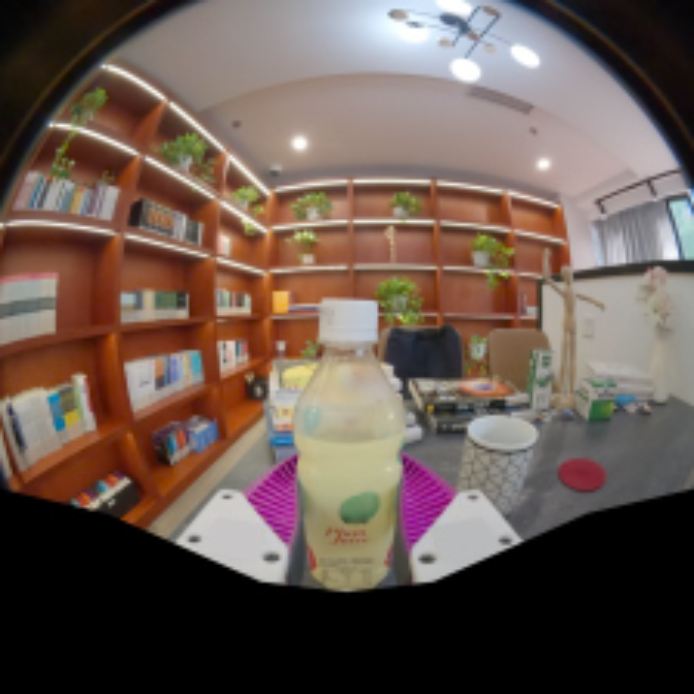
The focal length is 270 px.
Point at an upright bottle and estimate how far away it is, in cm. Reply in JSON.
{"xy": [348, 435], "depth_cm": 9.7}
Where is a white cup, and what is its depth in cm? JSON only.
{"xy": [500, 463], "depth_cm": 19.7}
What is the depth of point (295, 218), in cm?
249.8
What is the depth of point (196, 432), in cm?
150.0
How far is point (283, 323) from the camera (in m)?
2.70
